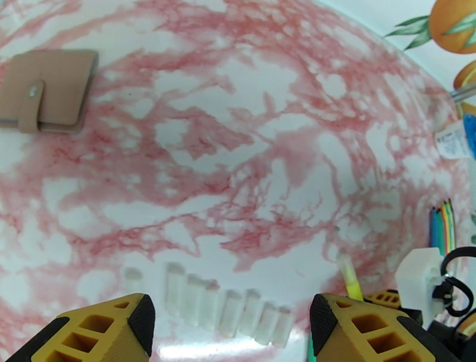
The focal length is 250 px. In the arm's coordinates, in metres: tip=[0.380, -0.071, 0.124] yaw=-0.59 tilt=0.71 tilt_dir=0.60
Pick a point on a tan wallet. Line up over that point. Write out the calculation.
Tan wallet: at (45, 87)
Where the gripper would land: (190, 265)
Offset right in the image ≈ -0.142 m
Offset up in the image ≈ 0.141 m
Image right, in the arm's axes = (cos(yaw), sin(yaw)) = (cos(-0.59), sin(-0.59)) = (0.831, -0.556)
Image up, in the arm's axes = (-sin(yaw), cos(yaw)) = (0.556, 0.831)
Move = offset right × image right + offset up × image up = -0.142 × (0.831, -0.556) + 0.141 × (0.556, 0.831) = (-0.040, 0.196) m
Goal = tip + move = (0.380, -0.071) + (-0.040, 0.196) = (0.340, 0.125) m
Length of the move = √((-0.040)² + 0.196²) = 0.200 m
Already lined up (within 0.02 m)? 0.200 ≥ 0.02, so no
